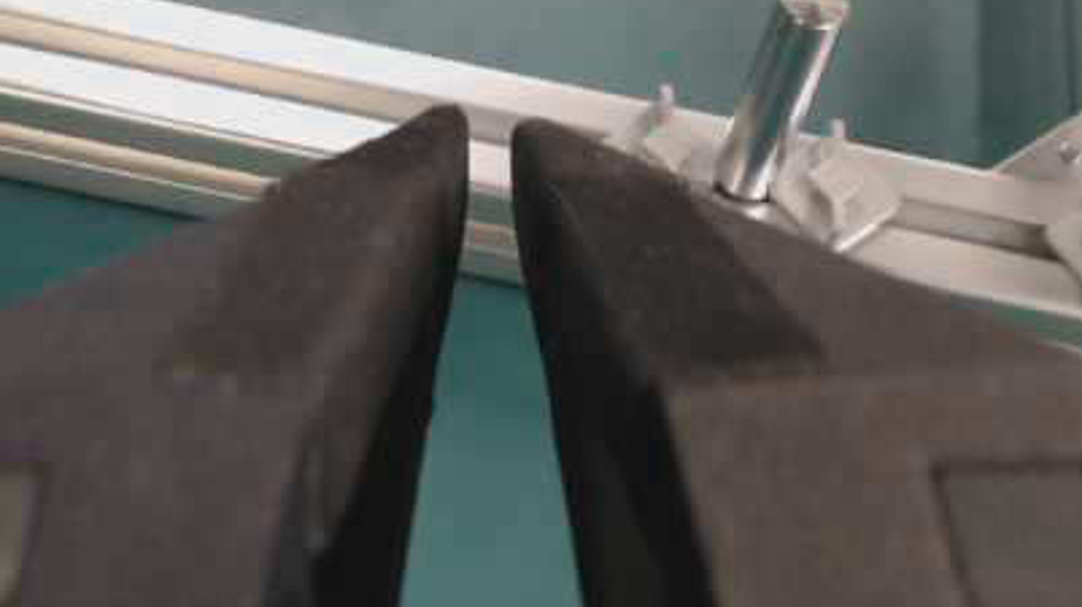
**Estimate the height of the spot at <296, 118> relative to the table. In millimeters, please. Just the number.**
24

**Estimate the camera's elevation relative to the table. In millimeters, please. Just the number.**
292

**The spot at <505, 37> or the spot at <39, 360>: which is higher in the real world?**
spot at <39, 360>

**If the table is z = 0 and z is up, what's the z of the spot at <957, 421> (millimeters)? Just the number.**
235

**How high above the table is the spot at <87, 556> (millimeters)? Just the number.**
234

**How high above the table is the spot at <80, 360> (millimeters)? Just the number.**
227

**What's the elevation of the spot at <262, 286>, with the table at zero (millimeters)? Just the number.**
222

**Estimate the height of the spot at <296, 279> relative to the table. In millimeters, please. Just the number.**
221

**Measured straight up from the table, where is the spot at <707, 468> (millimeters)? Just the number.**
234

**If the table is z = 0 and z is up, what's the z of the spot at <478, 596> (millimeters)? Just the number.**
0

